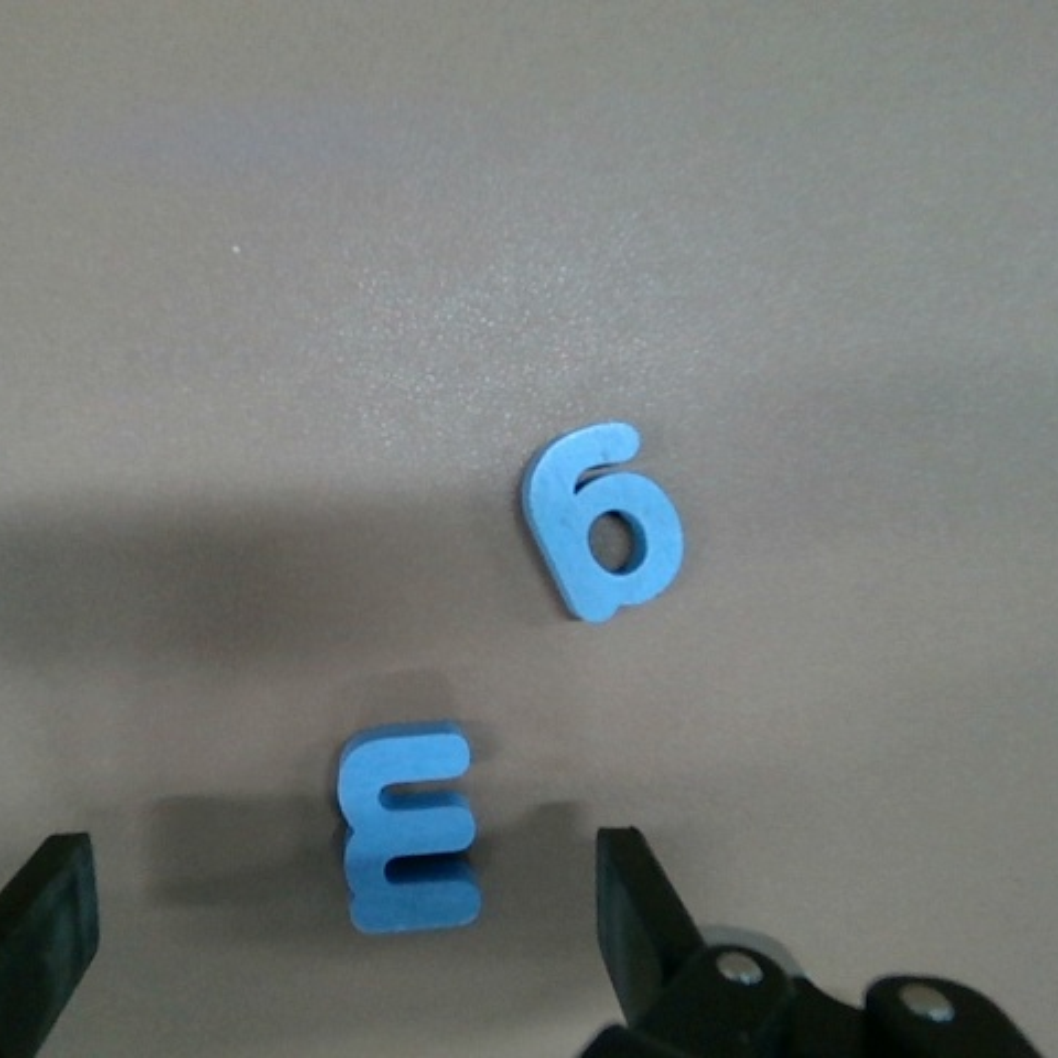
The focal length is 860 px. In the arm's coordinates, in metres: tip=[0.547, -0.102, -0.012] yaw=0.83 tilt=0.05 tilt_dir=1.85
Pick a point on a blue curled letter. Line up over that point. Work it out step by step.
Blue curled letter: at (563, 505)
Going straight down, the gripper lands at: (347, 842)
Gap right in the image ≈ 0.040 m
Gap up in the image ≈ 0.065 m
Image right, in the arm's axes = (cos(yaw), sin(yaw)) = (cos(0.83), sin(0.83)) = (0.675, 0.738)
Image up, in the arm's axes = (-sin(yaw), cos(yaw)) = (-0.738, 0.675)
Move = gap right · image right + gap up · image up = 0.040 · (0.675, 0.738) + 0.065 · (-0.738, 0.675) = (-0.021, 0.073) m
Target = tip + move = (0.547, -0.102) + (-0.021, 0.073) = (0.526, -0.029) m
Distance to move = √((-0.021)² + 0.073²) = 0.076 m
Lined up to begin with (within 0.02 m)? 0.076 ≥ 0.02, so no
